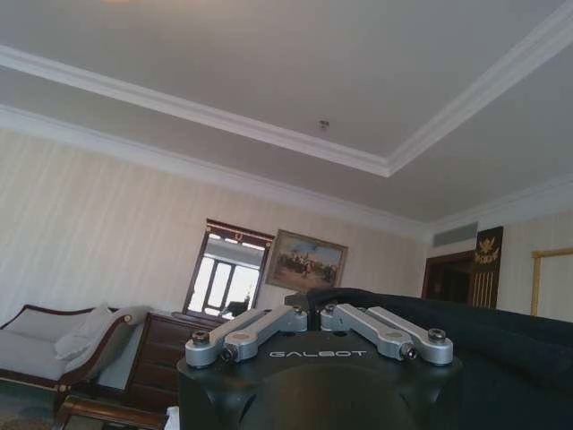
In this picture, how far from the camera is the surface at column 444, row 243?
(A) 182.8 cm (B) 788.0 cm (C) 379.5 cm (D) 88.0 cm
C

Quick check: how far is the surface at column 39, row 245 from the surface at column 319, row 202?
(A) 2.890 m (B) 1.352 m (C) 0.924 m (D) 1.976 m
A

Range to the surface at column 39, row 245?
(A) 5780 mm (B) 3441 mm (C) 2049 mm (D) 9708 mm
B

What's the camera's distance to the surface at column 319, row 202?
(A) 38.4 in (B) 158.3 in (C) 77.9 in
B

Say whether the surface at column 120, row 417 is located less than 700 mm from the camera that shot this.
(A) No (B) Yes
A

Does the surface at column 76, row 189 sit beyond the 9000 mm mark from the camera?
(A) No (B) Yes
A

